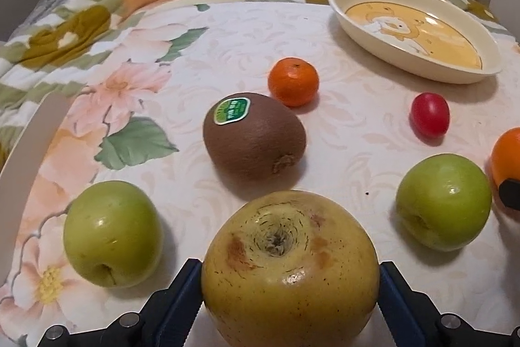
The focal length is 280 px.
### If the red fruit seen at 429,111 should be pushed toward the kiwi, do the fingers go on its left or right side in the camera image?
Right.

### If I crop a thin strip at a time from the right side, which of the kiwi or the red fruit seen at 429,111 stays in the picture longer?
The kiwi.

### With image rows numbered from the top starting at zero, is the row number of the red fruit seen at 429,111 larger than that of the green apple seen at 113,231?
No.

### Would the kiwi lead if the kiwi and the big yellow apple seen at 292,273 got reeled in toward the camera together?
No.

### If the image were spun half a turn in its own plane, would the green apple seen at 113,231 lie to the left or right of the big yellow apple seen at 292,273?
Right.

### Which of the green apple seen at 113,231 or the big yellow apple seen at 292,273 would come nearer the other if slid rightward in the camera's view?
The green apple.

